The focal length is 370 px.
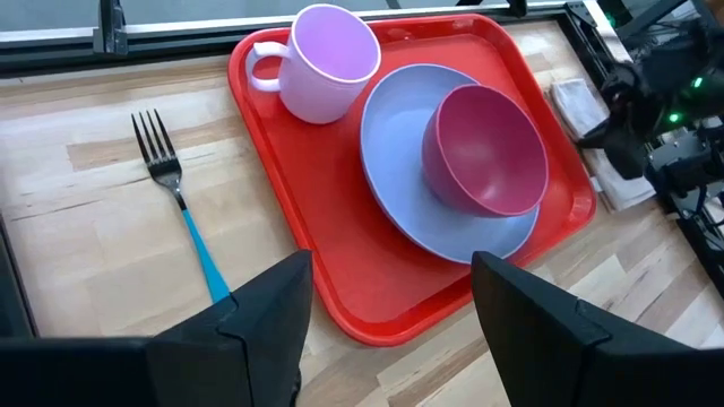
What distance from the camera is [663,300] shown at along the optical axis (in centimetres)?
56.0

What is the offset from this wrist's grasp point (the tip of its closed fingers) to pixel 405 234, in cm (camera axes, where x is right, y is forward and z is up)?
(3.1, 26.1, -0.9)

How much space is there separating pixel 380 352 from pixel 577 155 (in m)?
0.417

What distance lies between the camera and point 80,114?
31.8 centimetres

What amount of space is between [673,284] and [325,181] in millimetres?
592

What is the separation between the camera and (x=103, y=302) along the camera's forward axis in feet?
0.932

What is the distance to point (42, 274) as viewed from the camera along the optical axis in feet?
0.901

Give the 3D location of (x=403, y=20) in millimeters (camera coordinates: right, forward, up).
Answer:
(52, 484, 246)

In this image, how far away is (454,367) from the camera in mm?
385

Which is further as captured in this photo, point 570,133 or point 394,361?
point 570,133

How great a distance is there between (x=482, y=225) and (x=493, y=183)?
0.052 meters

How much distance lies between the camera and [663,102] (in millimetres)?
452

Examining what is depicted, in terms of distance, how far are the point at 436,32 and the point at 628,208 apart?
42.4 cm

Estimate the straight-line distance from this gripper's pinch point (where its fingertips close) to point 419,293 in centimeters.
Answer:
29.7

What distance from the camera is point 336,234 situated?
14.80 inches

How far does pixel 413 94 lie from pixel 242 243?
273mm

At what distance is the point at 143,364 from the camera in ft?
0.116

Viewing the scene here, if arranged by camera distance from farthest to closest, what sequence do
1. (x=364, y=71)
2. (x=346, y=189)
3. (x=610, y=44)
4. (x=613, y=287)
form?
(x=610, y=44) > (x=613, y=287) > (x=346, y=189) > (x=364, y=71)

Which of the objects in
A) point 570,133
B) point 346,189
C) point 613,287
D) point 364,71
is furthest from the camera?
point 570,133

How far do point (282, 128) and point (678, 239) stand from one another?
69.1cm

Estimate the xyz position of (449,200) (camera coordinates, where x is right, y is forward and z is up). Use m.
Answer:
(0.087, 0.374, 0.006)

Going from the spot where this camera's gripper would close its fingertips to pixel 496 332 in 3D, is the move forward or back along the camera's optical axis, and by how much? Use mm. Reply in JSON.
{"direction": "back", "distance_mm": 20}

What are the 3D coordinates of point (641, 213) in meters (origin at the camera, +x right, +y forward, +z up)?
(0.467, 0.611, -0.011)

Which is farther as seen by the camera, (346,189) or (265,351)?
(346,189)

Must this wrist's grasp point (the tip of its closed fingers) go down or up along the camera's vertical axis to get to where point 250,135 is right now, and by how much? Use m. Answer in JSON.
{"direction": "up", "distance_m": 0.088}

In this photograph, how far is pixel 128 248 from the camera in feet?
0.991

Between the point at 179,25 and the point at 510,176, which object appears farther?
the point at 510,176
